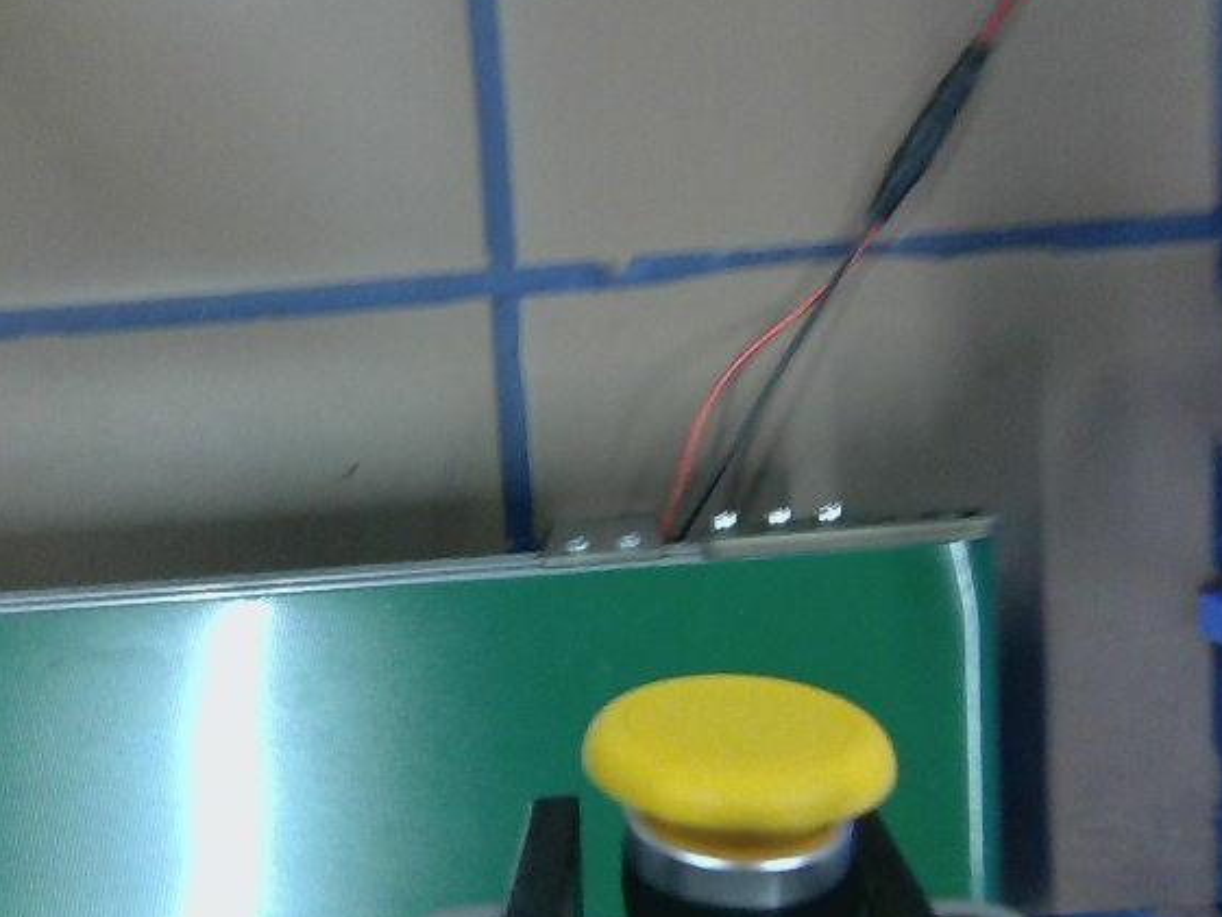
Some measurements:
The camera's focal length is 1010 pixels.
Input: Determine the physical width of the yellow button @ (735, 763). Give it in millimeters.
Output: 43
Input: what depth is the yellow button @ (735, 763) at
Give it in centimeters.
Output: 13.4
